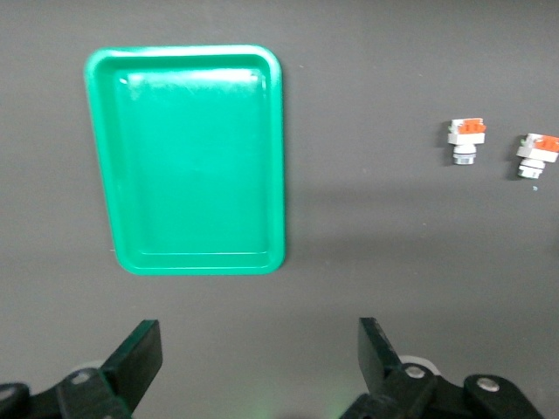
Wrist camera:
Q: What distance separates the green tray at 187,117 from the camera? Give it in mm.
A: about 493 mm
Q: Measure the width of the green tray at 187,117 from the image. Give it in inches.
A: about 10.4 in
